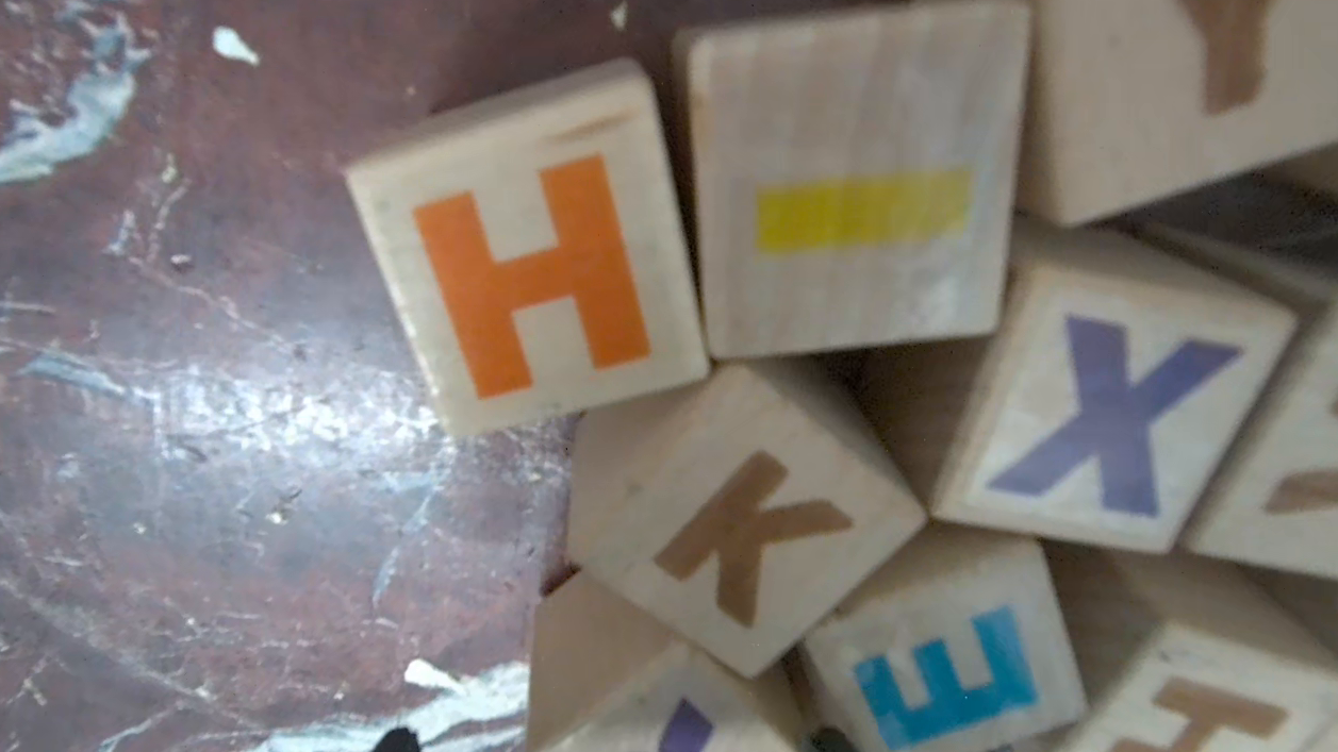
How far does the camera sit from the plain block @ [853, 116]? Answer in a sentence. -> The z-distance from the camera to the plain block @ [853, 116] is 6.5 centimeters.
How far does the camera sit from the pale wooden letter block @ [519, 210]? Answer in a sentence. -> The z-distance from the camera to the pale wooden letter block @ [519, 210] is 6.8 centimeters.
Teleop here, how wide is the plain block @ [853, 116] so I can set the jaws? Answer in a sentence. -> Width-wise, the plain block @ [853, 116] comes in at 2.9 centimeters.
